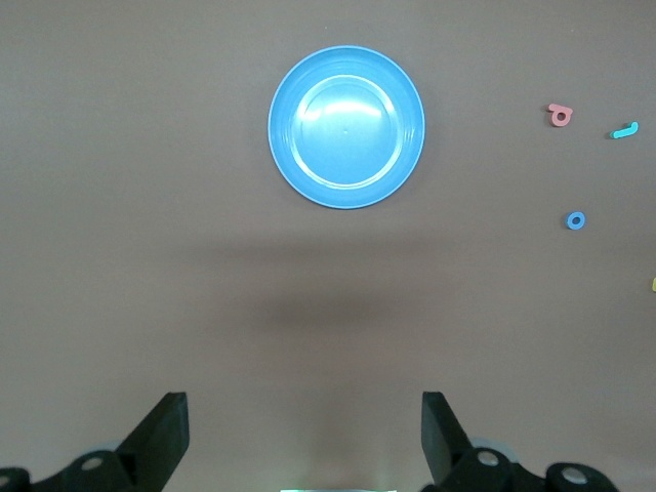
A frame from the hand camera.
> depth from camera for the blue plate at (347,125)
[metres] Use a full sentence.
The range from the camera to the blue plate at (347,125) is 0.514 m.
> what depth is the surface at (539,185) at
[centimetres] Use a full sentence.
In camera coordinates, the surface at (539,185) has a depth of 54.0 cm.
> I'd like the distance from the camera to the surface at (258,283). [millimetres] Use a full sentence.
From the lens, the surface at (258,283) is about 566 mm away.
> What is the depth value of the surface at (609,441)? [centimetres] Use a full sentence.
Relative to the camera, the surface at (609,441) sits at a depth of 63.3 cm.
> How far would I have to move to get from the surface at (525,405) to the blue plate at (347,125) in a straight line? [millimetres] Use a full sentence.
The straight-line distance between the surface at (525,405) and the blue plate at (347,125) is 503 mm.
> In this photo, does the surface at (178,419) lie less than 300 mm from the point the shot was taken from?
yes
